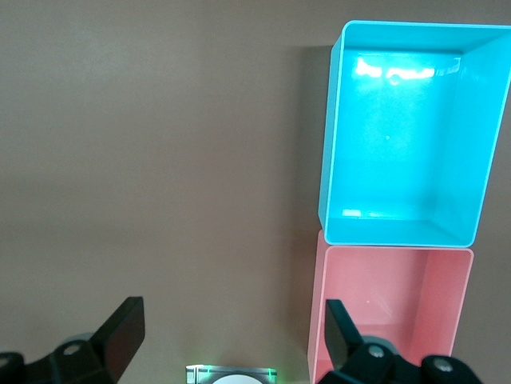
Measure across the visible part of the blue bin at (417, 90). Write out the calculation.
True size ≈ 32.1 cm
Opposite edges: (406, 245), (423, 23)
Apparent size = √((423 - 406)² + (245 - 23)²) = 223 px
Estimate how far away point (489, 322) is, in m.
0.638
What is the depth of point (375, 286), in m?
0.611
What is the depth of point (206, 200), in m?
0.568
